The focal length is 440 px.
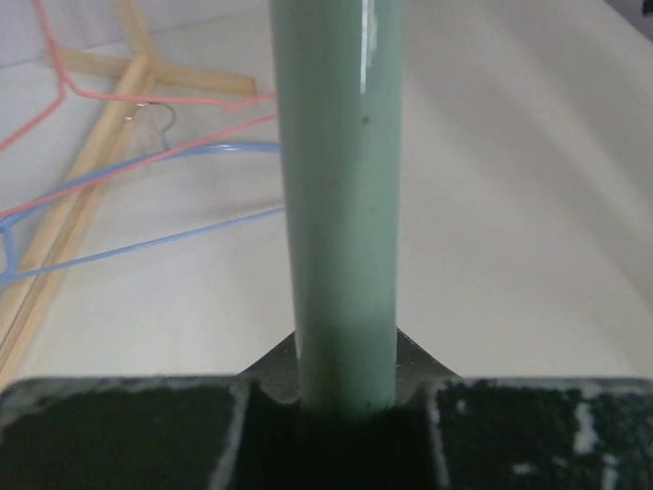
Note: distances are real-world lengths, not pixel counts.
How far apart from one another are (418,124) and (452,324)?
0.878 ft

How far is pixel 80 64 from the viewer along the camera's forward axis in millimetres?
585

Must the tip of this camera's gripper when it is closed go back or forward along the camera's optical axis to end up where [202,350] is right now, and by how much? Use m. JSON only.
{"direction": "forward", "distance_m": 0.274}

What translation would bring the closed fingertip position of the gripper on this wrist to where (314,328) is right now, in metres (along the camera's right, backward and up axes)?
(-0.010, 0.086, 0.006)

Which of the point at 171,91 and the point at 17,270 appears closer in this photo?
the point at 17,270

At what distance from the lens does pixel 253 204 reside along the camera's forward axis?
0.499m

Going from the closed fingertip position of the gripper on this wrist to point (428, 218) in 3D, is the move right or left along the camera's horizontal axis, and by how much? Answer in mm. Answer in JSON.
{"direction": "right", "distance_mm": 108}

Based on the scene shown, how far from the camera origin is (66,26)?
58.0 centimetres

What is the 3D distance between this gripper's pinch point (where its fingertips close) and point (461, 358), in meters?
0.313

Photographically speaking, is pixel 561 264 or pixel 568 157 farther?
pixel 568 157

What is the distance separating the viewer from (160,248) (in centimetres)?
47.2

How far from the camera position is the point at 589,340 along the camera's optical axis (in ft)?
1.412

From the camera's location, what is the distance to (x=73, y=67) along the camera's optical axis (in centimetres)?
58.7

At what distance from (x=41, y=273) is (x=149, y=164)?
166mm

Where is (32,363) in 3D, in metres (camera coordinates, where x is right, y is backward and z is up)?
(-0.269, -0.416, -0.109)

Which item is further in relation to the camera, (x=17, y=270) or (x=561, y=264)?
(x=561, y=264)

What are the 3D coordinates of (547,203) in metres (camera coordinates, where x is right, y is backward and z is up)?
(0.264, -0.507, 0.050)

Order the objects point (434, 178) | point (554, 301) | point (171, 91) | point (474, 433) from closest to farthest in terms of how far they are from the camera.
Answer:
point (474, 433), point (554, 301), point (434, 178), point (171, 91)

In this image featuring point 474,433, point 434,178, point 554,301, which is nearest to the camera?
point 474,433

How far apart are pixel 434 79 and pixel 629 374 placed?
432mm

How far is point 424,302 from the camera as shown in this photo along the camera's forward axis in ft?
1.469

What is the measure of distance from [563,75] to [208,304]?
1.899 ft

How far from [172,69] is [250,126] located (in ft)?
0.424

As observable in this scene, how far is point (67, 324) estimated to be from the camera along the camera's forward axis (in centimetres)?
43.4

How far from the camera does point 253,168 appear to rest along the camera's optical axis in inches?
20.57

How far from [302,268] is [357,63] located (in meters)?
0.027

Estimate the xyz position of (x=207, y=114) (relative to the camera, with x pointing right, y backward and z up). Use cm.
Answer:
(-14.8, -56.0, 16.3)
